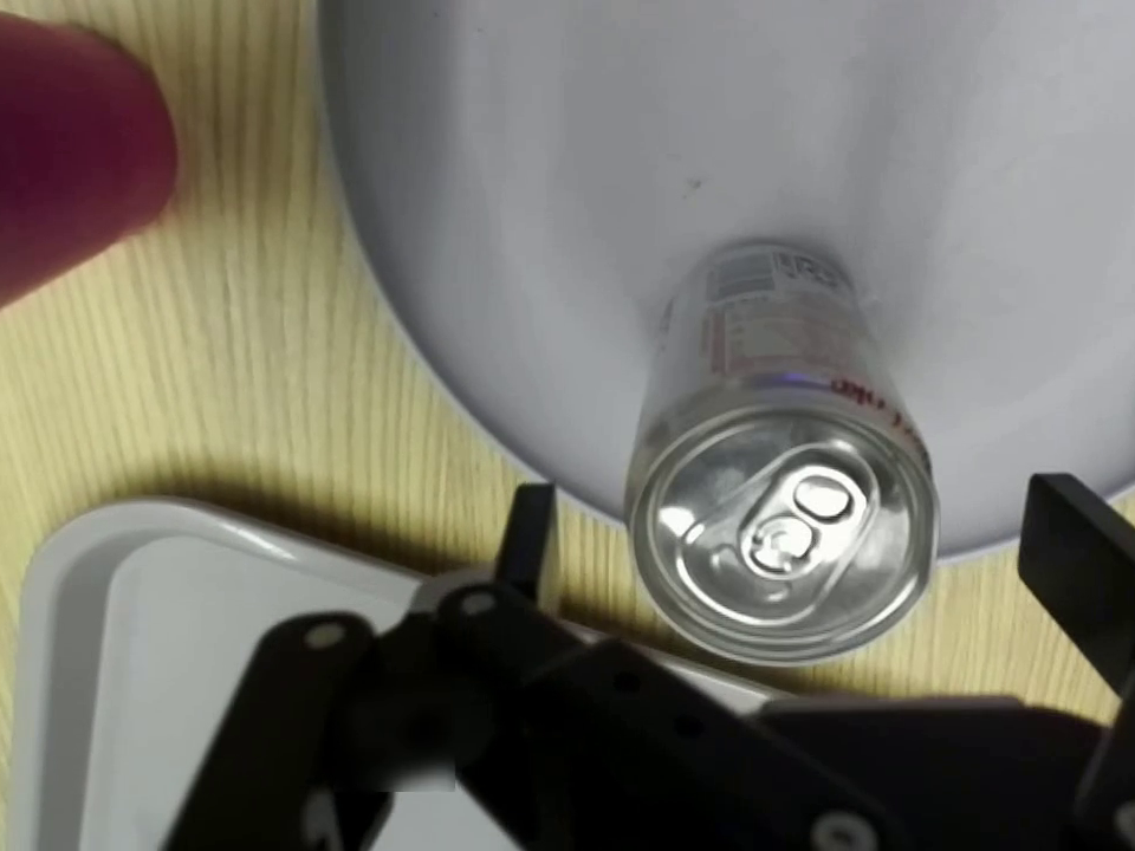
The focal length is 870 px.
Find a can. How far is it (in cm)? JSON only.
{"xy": [780, 474], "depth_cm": 14.6}
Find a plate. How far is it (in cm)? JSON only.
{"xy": [574, 176], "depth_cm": 22.9}
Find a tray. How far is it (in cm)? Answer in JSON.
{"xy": [164, 645], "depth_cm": 29.4}
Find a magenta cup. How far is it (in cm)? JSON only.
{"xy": [7, 176], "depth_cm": 16.4}
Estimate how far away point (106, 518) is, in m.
0.261
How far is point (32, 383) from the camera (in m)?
0.270
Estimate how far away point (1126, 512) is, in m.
0.256
